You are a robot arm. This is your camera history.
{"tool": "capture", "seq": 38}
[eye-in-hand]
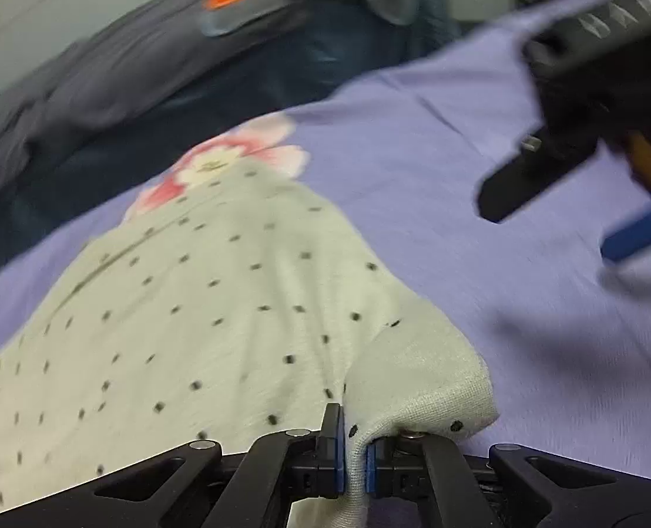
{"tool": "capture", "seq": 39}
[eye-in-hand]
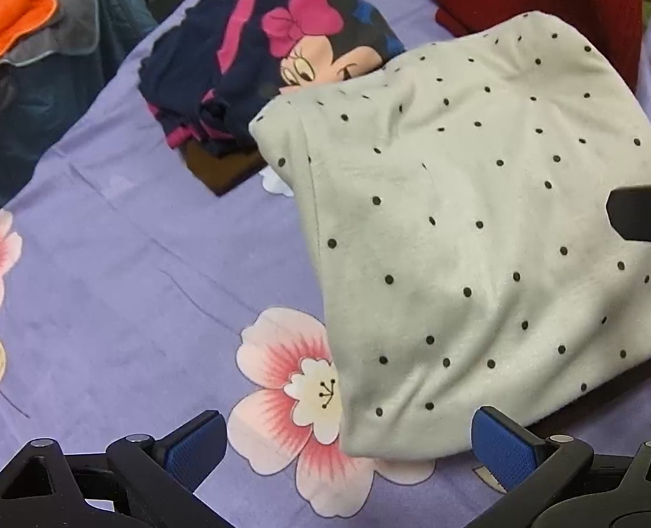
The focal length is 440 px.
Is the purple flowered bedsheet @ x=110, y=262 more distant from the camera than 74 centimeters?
No.
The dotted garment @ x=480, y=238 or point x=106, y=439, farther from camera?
Point x=106, y=439.
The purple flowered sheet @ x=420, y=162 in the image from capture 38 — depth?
About 28.1 centimeters.
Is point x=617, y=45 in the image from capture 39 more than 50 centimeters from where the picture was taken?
No.
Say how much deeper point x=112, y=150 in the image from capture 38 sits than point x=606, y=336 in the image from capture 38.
About 46.8 centimeters.
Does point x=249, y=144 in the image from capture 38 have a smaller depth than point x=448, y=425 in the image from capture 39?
No.
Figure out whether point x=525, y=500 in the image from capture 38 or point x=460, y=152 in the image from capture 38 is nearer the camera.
Point x=525, y=500 in the image from capture 38.
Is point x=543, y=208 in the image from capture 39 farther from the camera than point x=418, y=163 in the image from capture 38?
No.
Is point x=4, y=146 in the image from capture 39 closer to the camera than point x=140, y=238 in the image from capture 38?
No.
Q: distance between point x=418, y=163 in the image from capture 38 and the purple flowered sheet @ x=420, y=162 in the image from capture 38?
About 0.2 centimeters.
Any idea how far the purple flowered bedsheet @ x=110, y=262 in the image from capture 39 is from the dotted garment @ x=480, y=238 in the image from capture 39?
About 32.5 centimeters.
